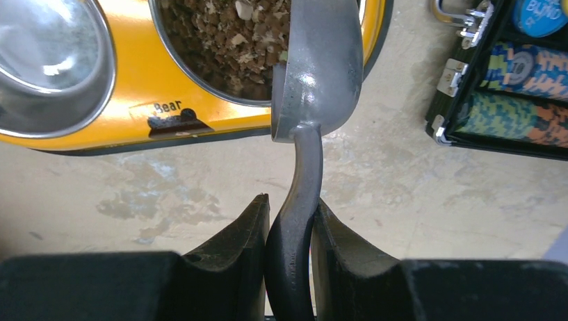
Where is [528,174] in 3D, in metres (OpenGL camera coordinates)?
(0.297, -0.017, -0.353)

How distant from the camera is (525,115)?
0.852ft

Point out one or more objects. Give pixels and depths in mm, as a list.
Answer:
- metal scoop [319, 64]: 128 mm

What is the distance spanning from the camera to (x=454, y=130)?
0.885 ft

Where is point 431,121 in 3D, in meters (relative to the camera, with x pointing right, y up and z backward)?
(0.139, 0.037, -0.280)

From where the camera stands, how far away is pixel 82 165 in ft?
0.968

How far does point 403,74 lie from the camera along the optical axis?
0.279 meters

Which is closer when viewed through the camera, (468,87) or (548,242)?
(468,87)

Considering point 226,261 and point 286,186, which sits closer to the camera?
point 226,261

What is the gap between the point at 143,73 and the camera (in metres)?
0.214

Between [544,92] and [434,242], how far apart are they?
0.222m

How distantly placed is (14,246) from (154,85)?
276 millimetres

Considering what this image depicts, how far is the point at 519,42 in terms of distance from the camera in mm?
246

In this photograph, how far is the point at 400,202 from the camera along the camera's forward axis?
1.165 feet

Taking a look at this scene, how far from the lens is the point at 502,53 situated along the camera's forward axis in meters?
0.236

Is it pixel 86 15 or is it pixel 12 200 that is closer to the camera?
pixel 86 15

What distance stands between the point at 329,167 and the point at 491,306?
293mm

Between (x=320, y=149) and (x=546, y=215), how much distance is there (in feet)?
1.411
